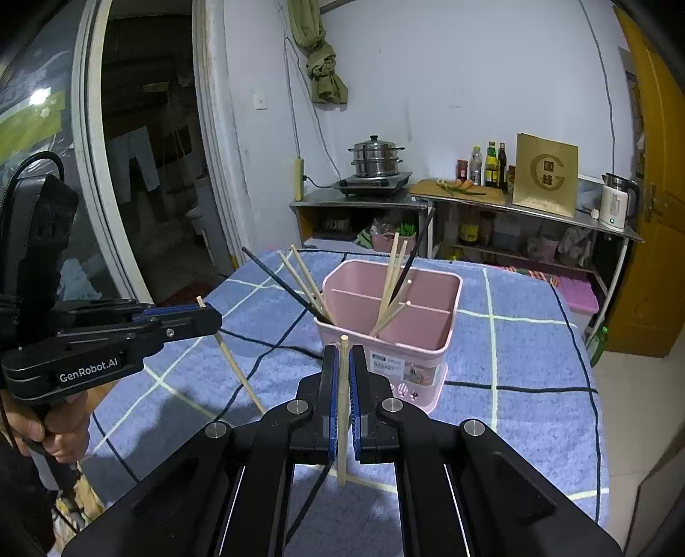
Operator: What's the range from the camera to the spot at (287, 66)? Reply in plain English.
Robot: 1.07m or so.
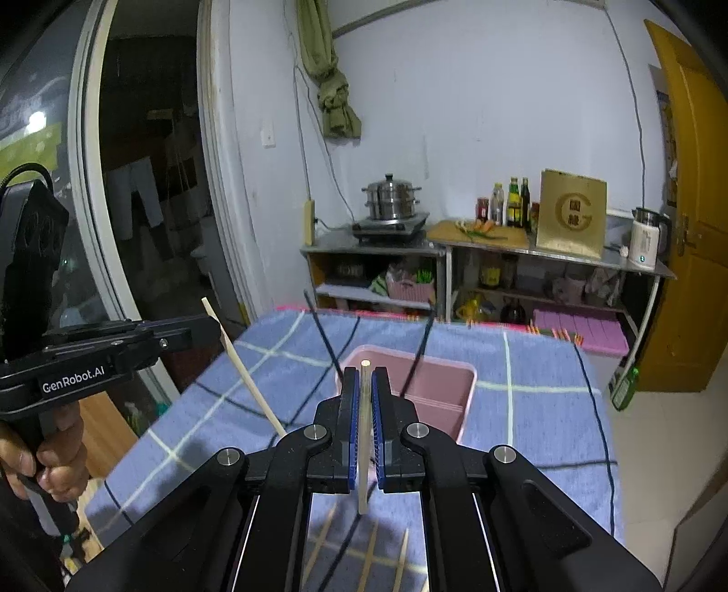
Operator: What's the range from the camera to the spot at (536, 168)? Reply in plain English.
Robot: 1.12m or so.
